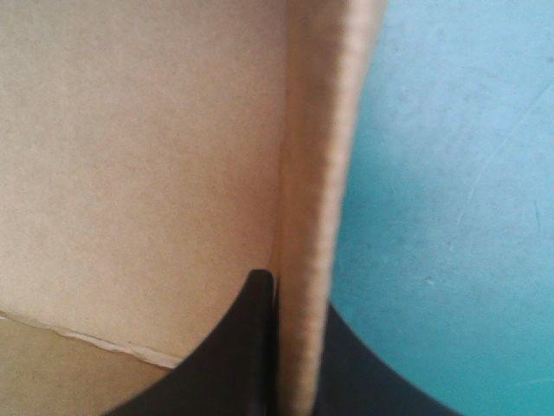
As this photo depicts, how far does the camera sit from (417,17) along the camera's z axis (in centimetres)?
15.9

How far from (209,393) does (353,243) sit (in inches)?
4.85

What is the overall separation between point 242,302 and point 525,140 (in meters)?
0.129

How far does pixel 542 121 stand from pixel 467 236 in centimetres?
5.1

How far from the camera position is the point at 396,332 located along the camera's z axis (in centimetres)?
18.5

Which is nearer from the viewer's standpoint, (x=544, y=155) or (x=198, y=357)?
(x=198, y=357)

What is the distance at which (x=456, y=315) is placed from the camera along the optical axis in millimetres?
180

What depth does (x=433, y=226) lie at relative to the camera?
0.571ft

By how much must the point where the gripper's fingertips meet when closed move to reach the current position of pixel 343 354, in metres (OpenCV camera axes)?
(0.011, -0.002, -0.045)

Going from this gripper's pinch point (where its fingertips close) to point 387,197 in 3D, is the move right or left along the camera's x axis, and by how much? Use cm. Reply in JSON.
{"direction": "right", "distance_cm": 4.4}

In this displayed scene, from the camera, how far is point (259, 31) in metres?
0.156

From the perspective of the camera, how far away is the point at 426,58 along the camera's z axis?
16.1 cm

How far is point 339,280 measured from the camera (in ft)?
0.602

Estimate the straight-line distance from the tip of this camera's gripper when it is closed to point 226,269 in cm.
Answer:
6.0

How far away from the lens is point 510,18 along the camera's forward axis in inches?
6.10

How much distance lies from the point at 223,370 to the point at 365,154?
118 mm

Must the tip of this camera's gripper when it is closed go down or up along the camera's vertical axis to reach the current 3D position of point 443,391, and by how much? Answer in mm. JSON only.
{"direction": "down", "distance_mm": 57}

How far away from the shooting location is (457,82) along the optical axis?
16.2cm

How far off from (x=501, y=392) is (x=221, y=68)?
0.585ft

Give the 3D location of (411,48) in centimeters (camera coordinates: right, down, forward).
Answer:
(5.1, -5.2, 16.1)

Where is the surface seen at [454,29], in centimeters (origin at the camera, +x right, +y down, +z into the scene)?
(6.5, -5.8, 15.8)

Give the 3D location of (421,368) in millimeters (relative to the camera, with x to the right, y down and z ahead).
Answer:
(63, 78, 187)

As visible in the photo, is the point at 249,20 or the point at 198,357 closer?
the point at 198,357

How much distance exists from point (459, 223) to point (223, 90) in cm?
10.7

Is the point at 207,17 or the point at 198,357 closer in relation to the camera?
the point at 198,357
